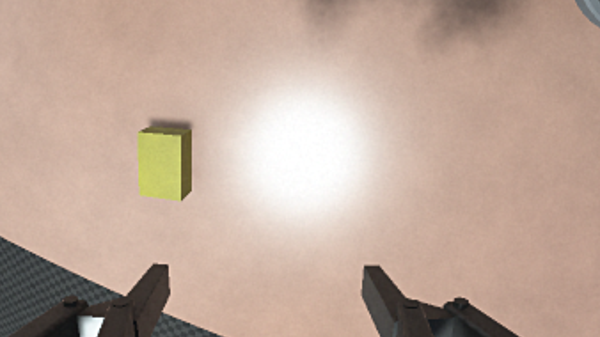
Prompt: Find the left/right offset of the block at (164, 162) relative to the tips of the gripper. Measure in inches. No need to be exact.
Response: 4 in to the left, roughly.

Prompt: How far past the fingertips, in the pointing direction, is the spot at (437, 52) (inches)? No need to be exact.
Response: Around 8 in forward.

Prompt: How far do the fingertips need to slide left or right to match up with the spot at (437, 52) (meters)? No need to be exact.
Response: 0.14 m to the right.

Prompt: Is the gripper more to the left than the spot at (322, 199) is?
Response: yes

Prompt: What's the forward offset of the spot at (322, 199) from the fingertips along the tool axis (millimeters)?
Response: I'd say 244 mm.

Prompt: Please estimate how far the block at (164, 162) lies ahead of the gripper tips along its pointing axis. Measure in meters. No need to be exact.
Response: Something like 0.24 m.

